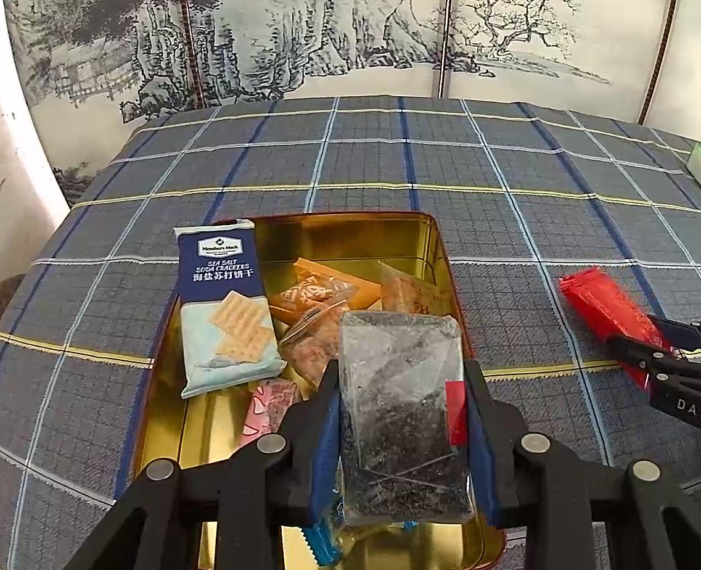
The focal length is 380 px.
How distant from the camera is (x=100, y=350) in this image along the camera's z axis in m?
0.261

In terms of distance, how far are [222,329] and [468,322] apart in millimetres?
167

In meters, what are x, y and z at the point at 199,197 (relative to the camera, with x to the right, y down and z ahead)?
(-0.171, -0.096, 0.394)

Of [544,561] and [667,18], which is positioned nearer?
[544,561]

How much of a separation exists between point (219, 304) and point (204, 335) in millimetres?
23

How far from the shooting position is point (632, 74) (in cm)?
56.4

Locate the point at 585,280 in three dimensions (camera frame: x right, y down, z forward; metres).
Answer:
(0.176, -0.003, 0.248)

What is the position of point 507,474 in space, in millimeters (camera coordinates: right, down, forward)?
(32, 41, 69)

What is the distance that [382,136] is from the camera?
46.6 cm

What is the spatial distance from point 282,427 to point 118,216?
411 millimetres

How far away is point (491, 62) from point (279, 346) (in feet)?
2.285

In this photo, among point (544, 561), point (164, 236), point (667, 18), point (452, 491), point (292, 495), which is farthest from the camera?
point (667, 18)

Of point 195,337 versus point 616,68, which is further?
point 616,68

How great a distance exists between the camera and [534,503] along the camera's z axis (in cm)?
6.1

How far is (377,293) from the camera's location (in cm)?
25.5

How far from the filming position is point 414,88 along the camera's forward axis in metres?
0.680

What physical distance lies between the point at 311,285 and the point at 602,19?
0.783 meters

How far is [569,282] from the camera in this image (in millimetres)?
249

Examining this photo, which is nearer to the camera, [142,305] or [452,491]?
[452,491]

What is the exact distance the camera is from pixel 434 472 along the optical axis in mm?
100

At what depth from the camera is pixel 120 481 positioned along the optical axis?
0.191m

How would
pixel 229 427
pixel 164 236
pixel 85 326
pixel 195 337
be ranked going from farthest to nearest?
pixel 164 236, pixel 85 326, pixel 229 427, pixel 195 337

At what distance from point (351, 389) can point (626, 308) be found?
0.778ft
